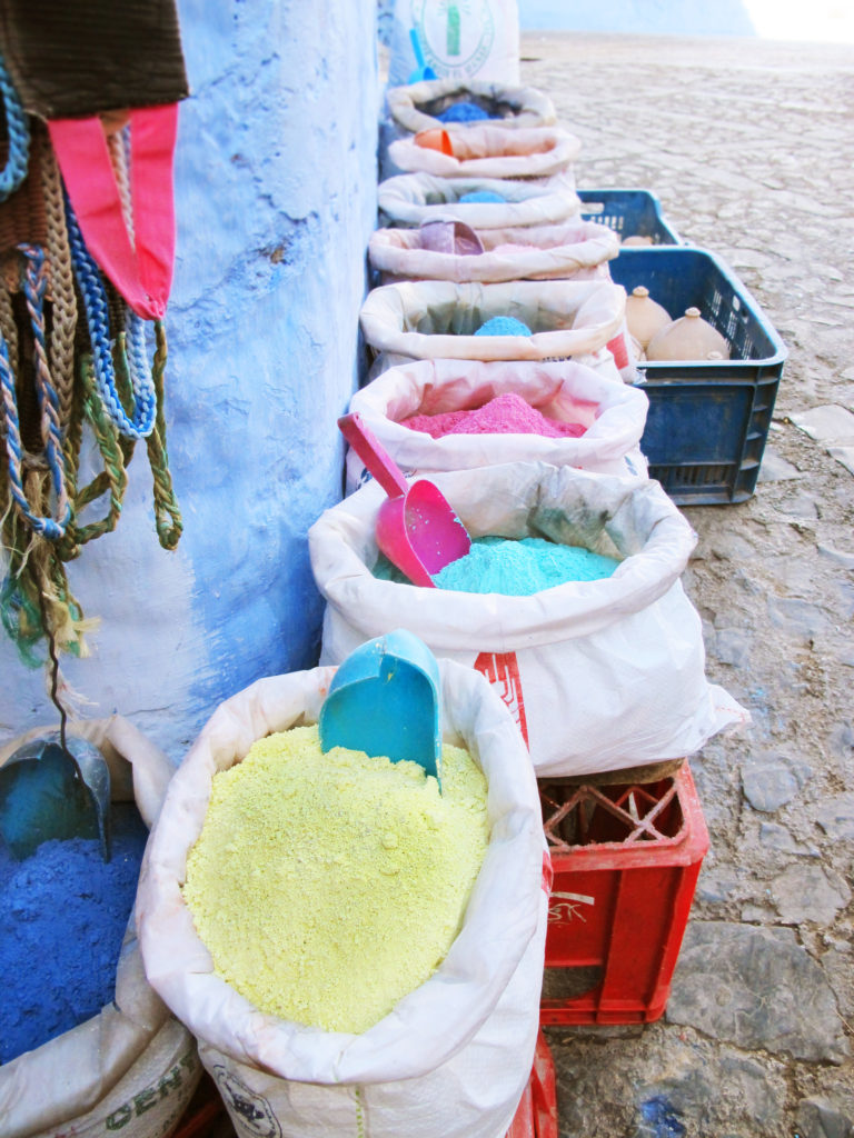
width of the green rope @ (159, 457) - 0.02m
distant one of the burlap sack @ (552, 636), the green rope @ (159, 457) - The burlap sack
